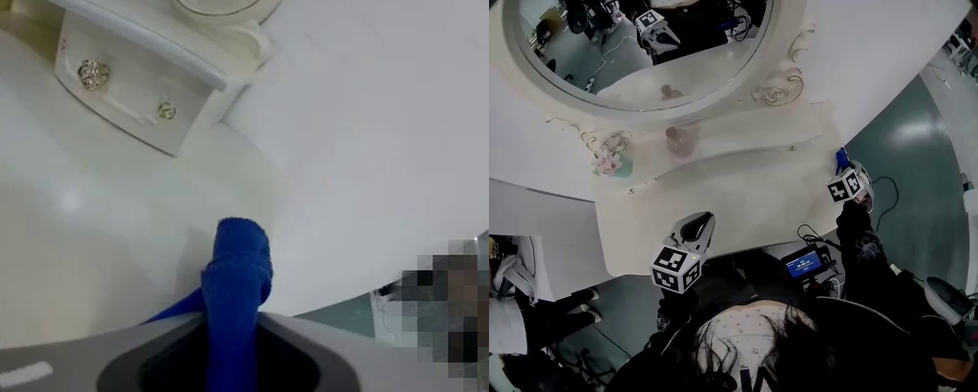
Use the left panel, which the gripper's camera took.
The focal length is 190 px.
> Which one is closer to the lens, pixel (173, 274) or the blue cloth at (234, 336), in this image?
the blue cloth at (234, 336)
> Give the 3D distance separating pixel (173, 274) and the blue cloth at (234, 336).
2.4 inches
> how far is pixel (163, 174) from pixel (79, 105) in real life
4.4 inches
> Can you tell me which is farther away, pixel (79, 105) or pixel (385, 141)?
pixel (385, 141)
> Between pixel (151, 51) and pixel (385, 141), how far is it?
10.6 inches
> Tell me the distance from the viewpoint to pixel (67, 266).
3.1 inches
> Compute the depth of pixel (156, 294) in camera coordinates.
4.0 inches
